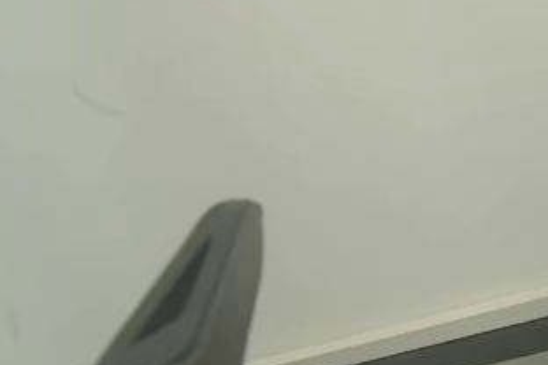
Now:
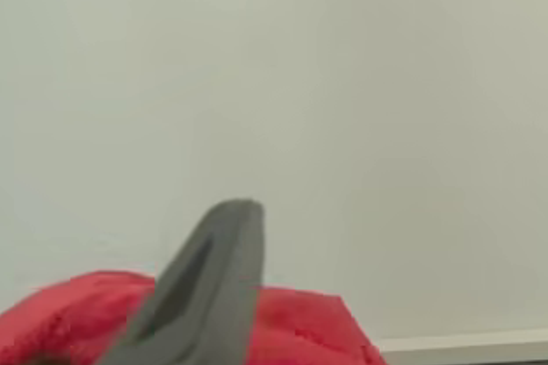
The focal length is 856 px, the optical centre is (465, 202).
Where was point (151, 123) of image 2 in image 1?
out of view
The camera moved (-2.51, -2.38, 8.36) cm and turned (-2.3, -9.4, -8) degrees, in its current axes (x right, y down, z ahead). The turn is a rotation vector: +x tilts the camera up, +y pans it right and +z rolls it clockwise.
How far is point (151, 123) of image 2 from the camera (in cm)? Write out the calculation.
Same point in image 1: out of view, so can't triangulate
Depth ≈ 68.2 cm
